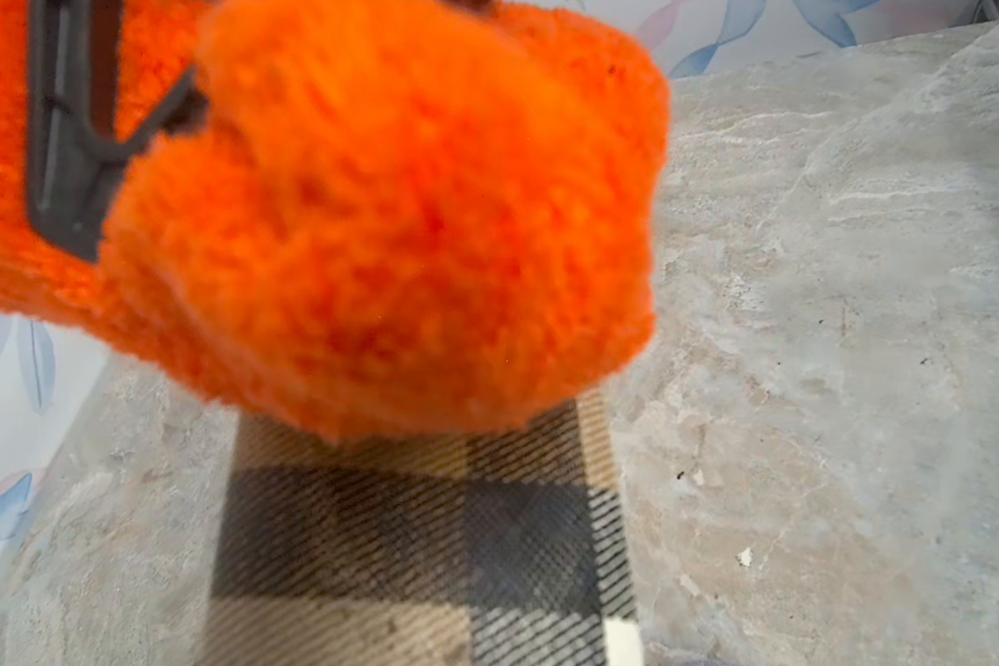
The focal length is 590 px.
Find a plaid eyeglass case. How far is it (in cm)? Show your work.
Location: (415, 609)
Edges: (205, 627), (636, 627)
Span in the image = 636 - 205 = 431 px
True span ≈ 5.5 cm
Distance from the camera = focal length * true span / span in the image = 590 * 5.5 / 431 = 7.5 cm
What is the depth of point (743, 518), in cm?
30.3
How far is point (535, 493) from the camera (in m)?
0.080
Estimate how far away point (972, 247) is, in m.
0.337
